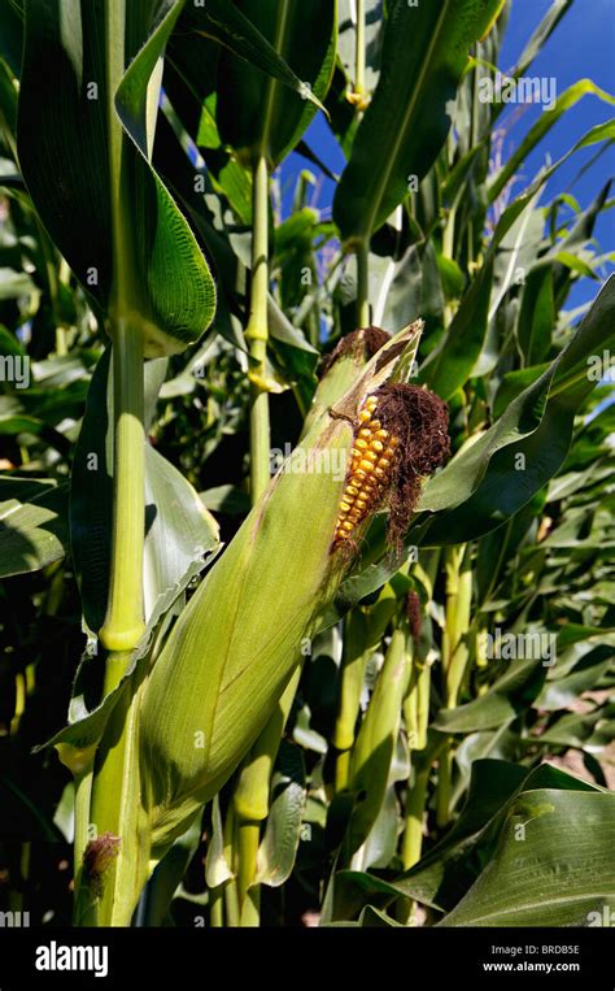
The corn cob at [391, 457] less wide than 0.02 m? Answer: no
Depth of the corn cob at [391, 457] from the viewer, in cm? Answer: 37 cm
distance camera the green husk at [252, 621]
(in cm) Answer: 35 cm
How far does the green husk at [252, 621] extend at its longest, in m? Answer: 0.26 m
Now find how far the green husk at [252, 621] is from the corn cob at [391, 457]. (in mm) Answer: 98 mm
